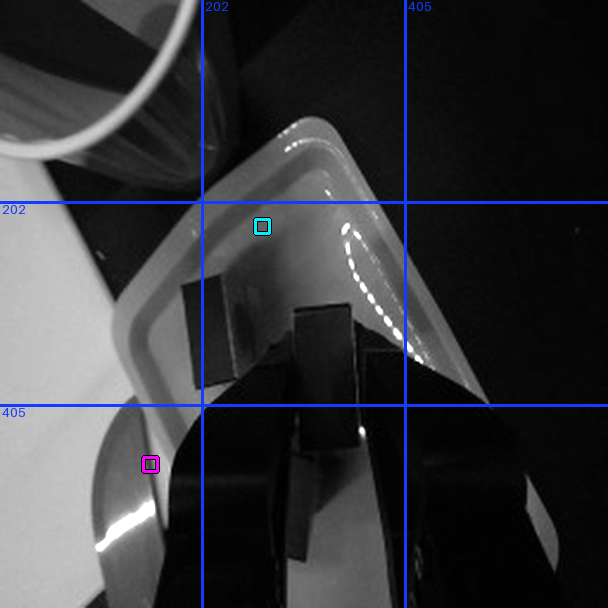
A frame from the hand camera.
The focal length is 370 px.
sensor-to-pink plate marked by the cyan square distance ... 0.20 meters
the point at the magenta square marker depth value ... 0.20 meters
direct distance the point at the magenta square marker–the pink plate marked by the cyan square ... 0.11 meters
